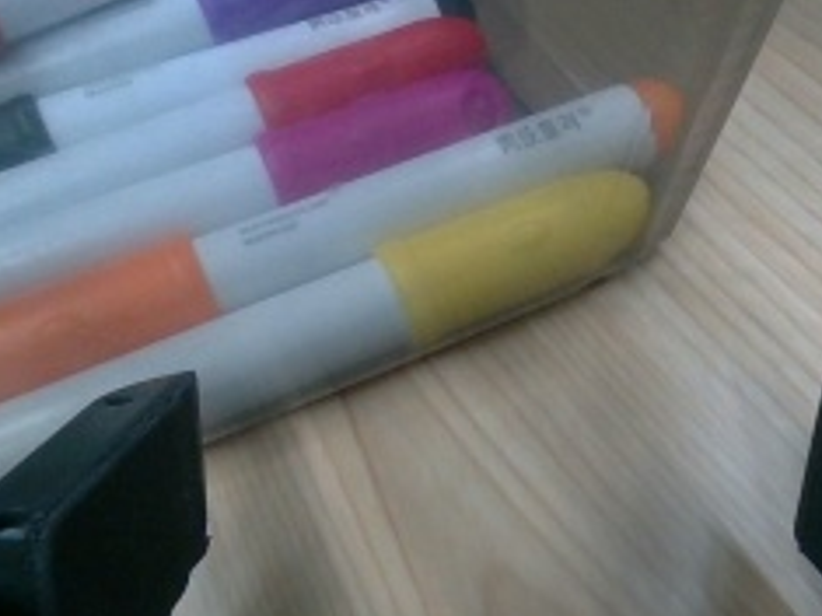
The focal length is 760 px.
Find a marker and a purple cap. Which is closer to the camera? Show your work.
Marker: at (68, 323), depth ~ 10.6 cm
Purple cap: at (320, 152), depth ~ 13.6 cm
Comparison: 10.6 < 13.6
Closer to the camera: marker
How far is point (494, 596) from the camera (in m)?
0.110
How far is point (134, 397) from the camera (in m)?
0.085
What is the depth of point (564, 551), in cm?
11.3
